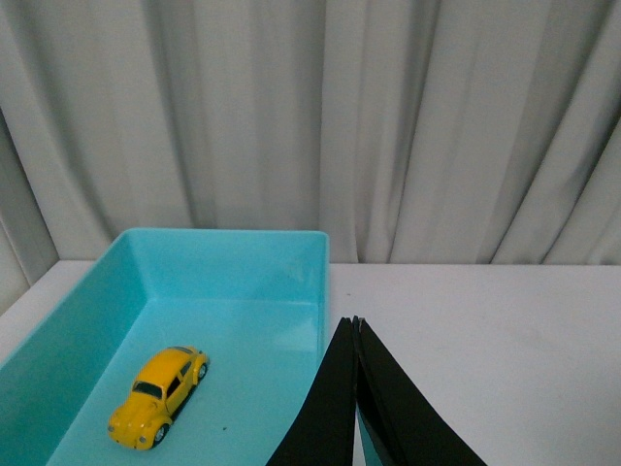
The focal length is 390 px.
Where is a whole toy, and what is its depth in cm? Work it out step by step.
Location: (139, 424)
Endpoints: (134, 380), (178, 409)
Size in the image = √((178 − 134)² + (409 − 380)²) = 53 px
Actual size ≈ 4.6 cm
Distance = focal length × actual size / size in the image = 390 × 4.6 / 53 = 33.8 cm
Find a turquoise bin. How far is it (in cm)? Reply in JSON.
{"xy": [238, 295], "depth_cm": 49.0}
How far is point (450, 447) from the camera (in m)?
0.061
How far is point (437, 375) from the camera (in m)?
0.406
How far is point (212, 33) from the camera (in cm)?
39.7
